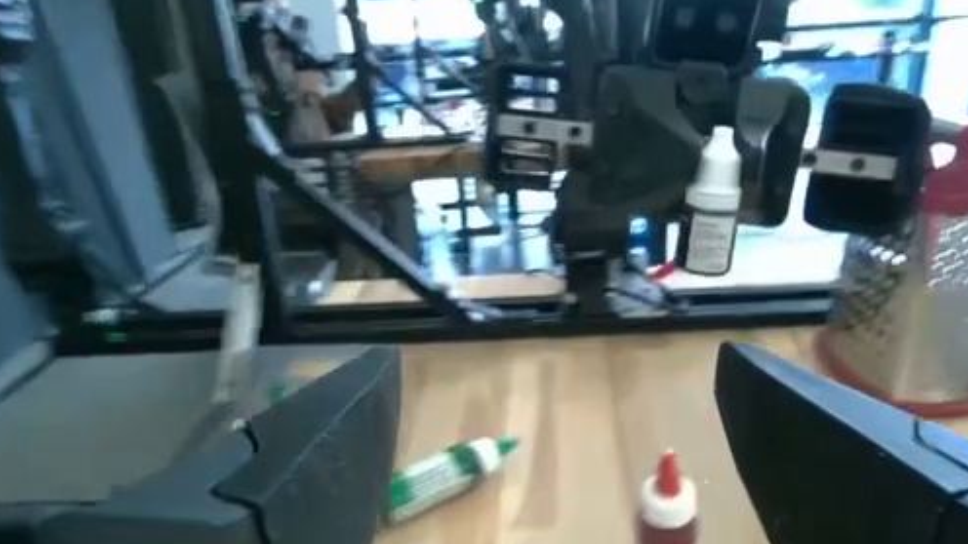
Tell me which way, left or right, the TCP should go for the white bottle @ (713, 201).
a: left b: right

b

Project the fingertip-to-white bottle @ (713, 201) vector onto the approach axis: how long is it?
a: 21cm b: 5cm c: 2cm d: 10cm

d

